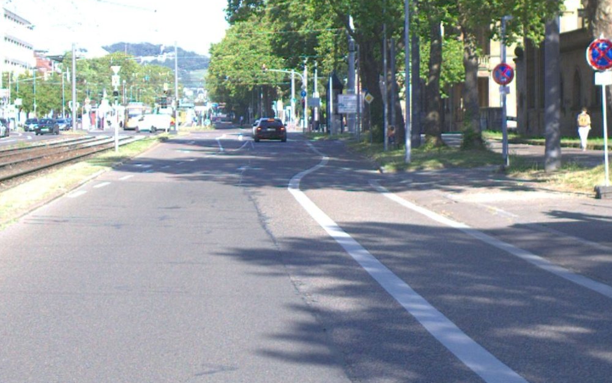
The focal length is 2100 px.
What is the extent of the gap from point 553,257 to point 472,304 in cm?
669

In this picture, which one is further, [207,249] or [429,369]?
[207,249]

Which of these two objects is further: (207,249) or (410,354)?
(207,249)

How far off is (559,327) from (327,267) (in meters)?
5.82

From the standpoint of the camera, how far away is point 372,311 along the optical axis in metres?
16.7

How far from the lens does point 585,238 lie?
27.2 m

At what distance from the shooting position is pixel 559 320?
1656 centimetres

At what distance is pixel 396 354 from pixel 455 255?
1047cm

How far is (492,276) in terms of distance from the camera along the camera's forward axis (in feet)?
69.1

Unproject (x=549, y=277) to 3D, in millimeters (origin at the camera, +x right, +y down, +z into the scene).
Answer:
(2448, 858, 21232)

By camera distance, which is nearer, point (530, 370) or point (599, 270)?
point (530, 370)

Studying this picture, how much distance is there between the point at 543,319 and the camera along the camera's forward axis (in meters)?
16.6

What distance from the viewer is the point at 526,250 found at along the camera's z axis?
84.0ft

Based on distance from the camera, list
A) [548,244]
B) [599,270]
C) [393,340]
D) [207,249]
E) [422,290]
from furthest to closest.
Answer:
[548,244], [207,249], [599,270], [422,290], [393,340]

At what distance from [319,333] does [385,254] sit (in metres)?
8.74

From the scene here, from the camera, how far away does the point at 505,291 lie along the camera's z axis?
1927 centimetres

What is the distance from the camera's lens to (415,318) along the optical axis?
16.2 meters

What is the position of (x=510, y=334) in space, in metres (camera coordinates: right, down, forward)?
(1.49, 1.03, 15.37)

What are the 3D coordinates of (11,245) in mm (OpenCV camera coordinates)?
(-3361, 613, 23886)

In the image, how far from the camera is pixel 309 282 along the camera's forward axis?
64.0 feet

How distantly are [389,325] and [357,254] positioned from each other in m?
8.07

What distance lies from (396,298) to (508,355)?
4284 mm

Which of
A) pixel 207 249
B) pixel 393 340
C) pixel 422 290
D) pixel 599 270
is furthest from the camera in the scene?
pixel 207 249
